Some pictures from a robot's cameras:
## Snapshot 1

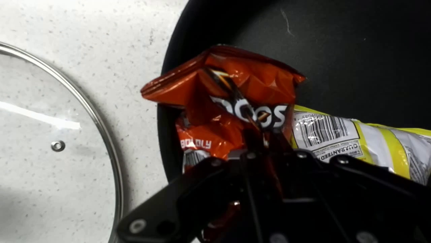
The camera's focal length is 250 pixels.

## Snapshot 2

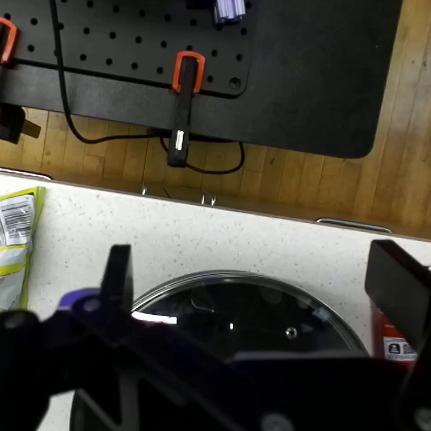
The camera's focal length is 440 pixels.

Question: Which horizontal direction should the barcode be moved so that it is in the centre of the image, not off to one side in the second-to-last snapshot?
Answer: left

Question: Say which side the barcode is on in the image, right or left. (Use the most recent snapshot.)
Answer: left

